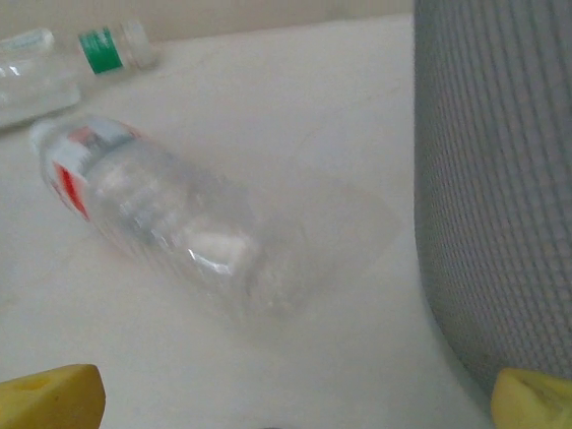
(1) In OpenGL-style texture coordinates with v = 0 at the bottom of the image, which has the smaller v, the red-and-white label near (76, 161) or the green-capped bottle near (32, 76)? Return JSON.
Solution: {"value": "the red-and-white label"}
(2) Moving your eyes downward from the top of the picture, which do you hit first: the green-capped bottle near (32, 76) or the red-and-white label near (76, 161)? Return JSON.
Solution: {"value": "the green-capped bottle"}
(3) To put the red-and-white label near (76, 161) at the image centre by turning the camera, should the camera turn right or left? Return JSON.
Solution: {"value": "left"}
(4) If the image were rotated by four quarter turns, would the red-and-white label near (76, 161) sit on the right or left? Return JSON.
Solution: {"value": "left"}
